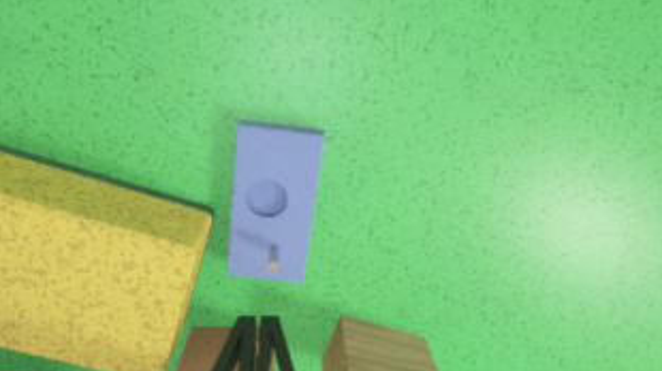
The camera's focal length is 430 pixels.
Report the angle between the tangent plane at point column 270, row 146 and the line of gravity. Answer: 90 degrees
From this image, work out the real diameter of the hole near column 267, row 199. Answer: 1.7 cm
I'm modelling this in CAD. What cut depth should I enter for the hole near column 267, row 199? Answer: 0.4 cm
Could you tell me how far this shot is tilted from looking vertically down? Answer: 21 degrees
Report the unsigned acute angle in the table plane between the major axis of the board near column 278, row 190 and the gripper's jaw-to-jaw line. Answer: 83 degrees
